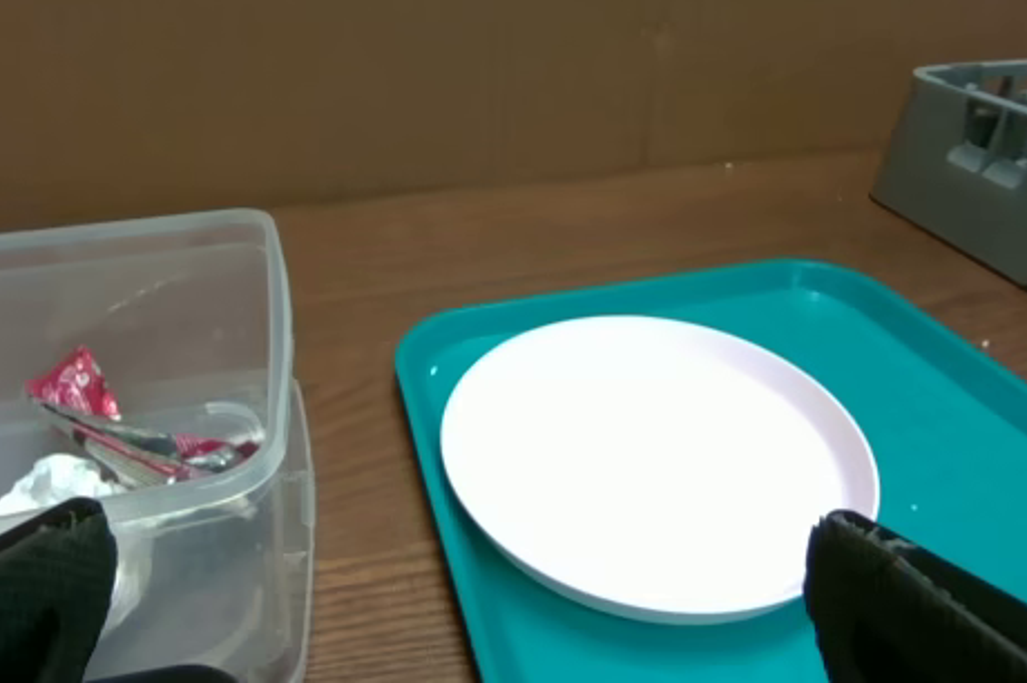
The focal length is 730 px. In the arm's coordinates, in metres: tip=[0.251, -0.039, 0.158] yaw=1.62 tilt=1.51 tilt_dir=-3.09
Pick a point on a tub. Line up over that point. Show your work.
Tub: pixel (251, 326)
Going straight down, the gripper lands: below the image
Gap right in the image: about -0.105 m
Gap up in the image: about 0.237 m
Image right, in the arm's axes = (cos(yaw), sin(yaw)) = (cos(1.62), sin(1.62)) = (-0.049, 0.999)
Image up, in the arm's axes = (-sin(yaw), cos(yaw)) = (-0.999, -0.049)
Move = gap right * image right + gap up * image up = -0.105 * (-0.049, 0.999) + 0.237 * (-0.999, -0.049) = (-0.232, -0.117) m
New position = tip + move = (0.251, -0.039) + (-0.232, -0.117) = (0.019, -0.156) m
Distance to move = sqrt((-0.232)^2 + (-0.117)^2) = 0.260 m
Lined up before the move (within 0.02 m)? 0.260 >= 0.02, so no
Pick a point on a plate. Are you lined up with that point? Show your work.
Plate: pixel (655, 463)
Going straight down, the gripper lands: below the image
Gap right in the image: about 0.087 m
Gap up in the image: about 0.183 m
Image right, in the arm's axes = (cos(yaw), sin(yaw)) = (cos(1.62), sin(1.62)) = (-0.049, 0.999)
Image up, in the arm's axes = (-sin(yaw), cos(yaw)) = (-0.999, -0.049)
Move = gap right * image right + gap up * image up = 0.087 * (-0.049, 0.999) + 0.183 * (-0.999, -0.049) = (-0.187, 0.078) m
New position = tip + move = (0.251, -0.039) + (-0.187, 0.078) = (0.064, 0.039) m
Distance to move = sqrt((-0.187)^2 + 0.078^2) = 0.203 m
Lined up (within 0.02 m)? 0.203 >= 0.02, so no
